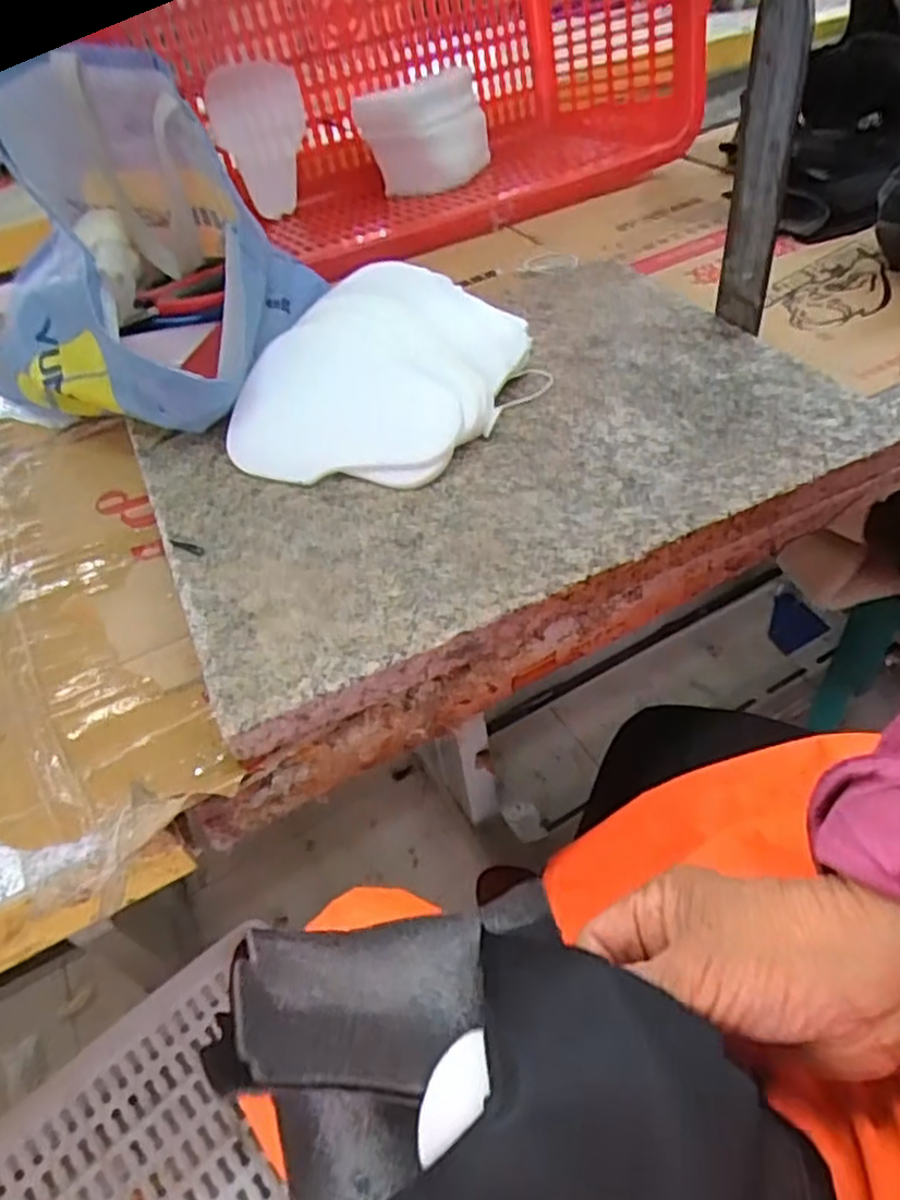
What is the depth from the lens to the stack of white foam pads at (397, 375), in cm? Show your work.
Opposite edges: (250, 371), (521, 371)
Physical span across the view ≈ 17.3 cm
Span in the image = 521 - 250 = 271 px
Focal length ≈ 740 px
Distance from the camera = focal length · physical span / span in the image = 740 · 17.3 / 271 = 47.2 cm
